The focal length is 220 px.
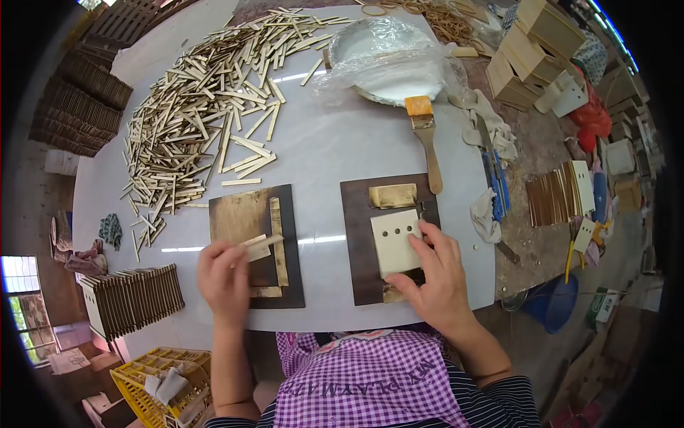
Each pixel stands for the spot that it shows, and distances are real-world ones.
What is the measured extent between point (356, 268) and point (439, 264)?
0.400ft

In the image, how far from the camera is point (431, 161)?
0.978 feet

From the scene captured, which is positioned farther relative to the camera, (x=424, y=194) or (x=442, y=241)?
(x=424, y=194)

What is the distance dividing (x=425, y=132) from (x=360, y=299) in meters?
0.266

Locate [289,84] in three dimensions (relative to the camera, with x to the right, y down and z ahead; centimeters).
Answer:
(-8.9, -25.7, 35.7)

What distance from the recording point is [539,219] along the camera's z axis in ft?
0.946

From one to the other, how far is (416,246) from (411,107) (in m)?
0.198

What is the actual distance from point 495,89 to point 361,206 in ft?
1.360

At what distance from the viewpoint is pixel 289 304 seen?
1.061ft

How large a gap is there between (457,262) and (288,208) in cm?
25.9

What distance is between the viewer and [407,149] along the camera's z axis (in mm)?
330

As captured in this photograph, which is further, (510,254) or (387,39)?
(510,254)

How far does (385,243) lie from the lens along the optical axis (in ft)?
1.020

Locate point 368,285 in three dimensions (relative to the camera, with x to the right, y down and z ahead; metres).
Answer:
(0.049, 0.099, 0.314)

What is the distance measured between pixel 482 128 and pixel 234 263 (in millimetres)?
474

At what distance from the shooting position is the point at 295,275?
0.329 metres

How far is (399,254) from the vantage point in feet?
0.999

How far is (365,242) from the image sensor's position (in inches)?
12.52

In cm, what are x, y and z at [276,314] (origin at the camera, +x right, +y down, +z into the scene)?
(-9.7, 15.7, 32.5)

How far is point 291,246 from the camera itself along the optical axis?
0.331m

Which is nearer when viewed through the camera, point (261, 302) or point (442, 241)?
point (442, 241)
